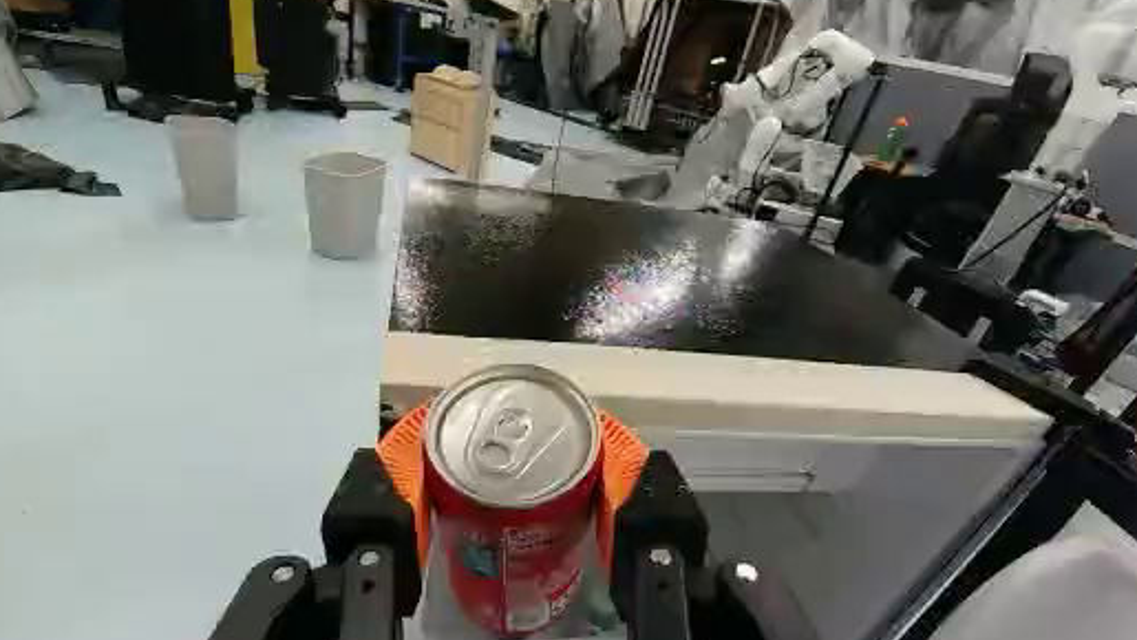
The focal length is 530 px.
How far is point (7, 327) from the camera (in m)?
1.434
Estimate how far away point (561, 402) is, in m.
0.179
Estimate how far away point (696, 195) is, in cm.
309.1
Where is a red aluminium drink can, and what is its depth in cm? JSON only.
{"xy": [511, 431], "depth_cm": 17.2}
